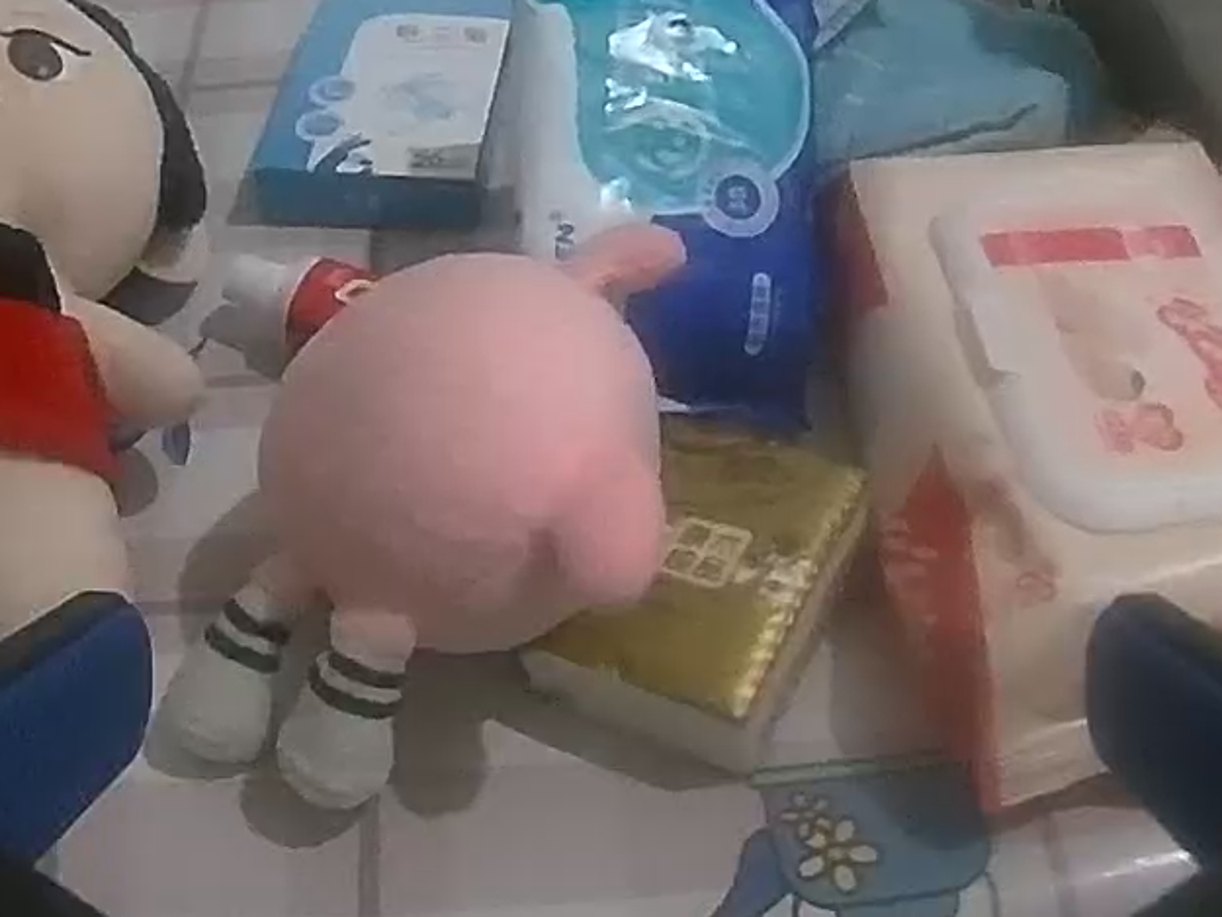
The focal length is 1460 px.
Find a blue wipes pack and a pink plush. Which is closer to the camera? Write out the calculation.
Blue wipes pack: at (665, 55), depth ≈ 38.3 cm
Pink plush: at (458, 460), depth ≈ 26.2 cm
Comparison: 26.2 < 38.3
Closer: pink plush
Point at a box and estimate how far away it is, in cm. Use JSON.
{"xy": [382, 108], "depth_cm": 47.0}
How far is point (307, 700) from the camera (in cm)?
28.0
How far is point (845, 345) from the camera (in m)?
0.360
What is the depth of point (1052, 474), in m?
0.296
